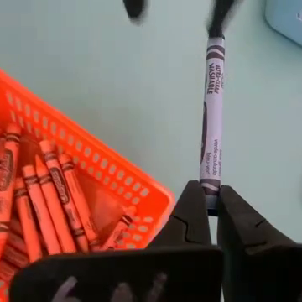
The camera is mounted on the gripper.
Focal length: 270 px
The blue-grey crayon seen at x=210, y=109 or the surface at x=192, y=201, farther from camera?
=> The blue-grey crayon seen at x=210, y=109.
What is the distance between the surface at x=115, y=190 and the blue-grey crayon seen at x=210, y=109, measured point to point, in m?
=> 0.130 m.
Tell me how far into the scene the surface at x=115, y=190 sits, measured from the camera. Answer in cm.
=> 21.9 cm.
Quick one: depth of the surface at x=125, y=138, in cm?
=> 24.5 cm.
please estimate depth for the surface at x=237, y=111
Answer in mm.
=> 286 mm.
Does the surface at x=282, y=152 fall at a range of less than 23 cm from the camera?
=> No.
